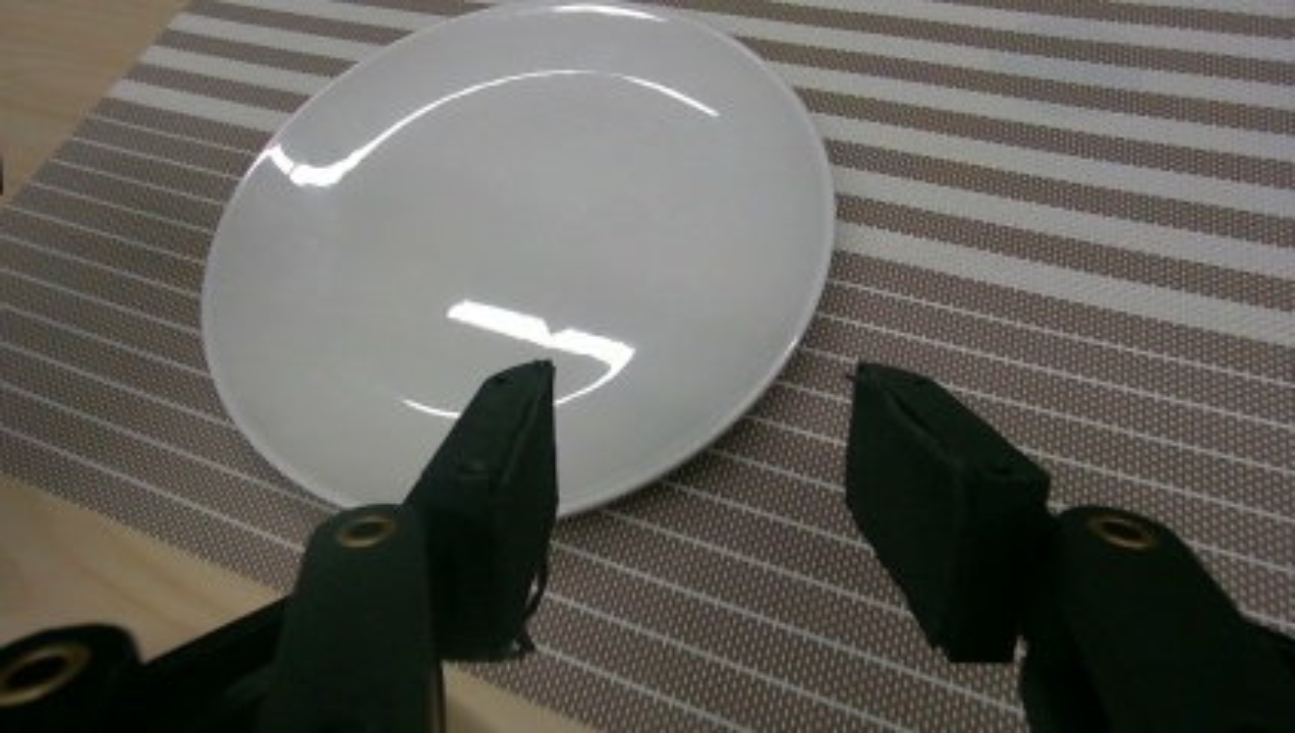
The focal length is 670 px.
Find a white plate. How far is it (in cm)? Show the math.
Pixel: (542, 193)
Edge pixels: (214, 243), (824, 267)
Apparent span = √((824 - 214)² + (267 - 243)²) = 610 px
Actual span ≈ 19.7 cm
Depth = focal length × actual span / apparent span = 670 × 19.7 / 610 = 21.6 cm
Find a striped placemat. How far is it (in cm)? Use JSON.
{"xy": [1058, 135], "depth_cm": 21.9}
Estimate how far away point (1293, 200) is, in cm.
19.9
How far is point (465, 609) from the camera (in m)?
0.067
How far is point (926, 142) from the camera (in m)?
0.224
